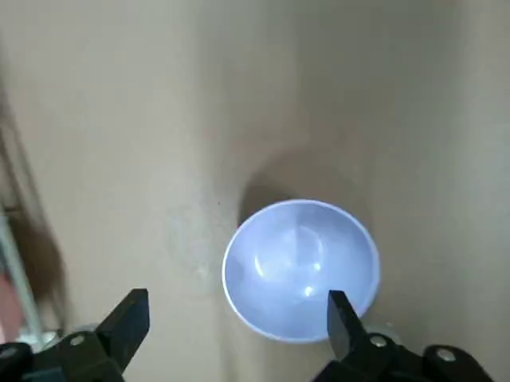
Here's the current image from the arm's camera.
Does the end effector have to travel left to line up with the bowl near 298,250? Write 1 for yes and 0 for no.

0

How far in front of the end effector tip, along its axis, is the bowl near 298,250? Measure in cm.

14.5 cm.

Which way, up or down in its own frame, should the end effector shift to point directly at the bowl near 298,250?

Down.

